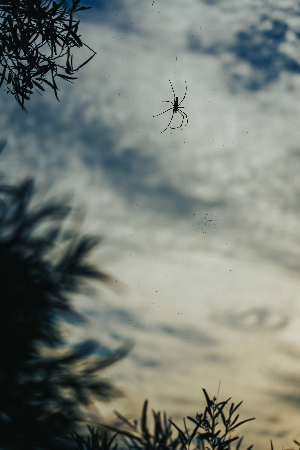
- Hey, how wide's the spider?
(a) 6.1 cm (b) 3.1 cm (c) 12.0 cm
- a
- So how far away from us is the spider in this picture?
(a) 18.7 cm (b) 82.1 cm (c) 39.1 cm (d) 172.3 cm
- b
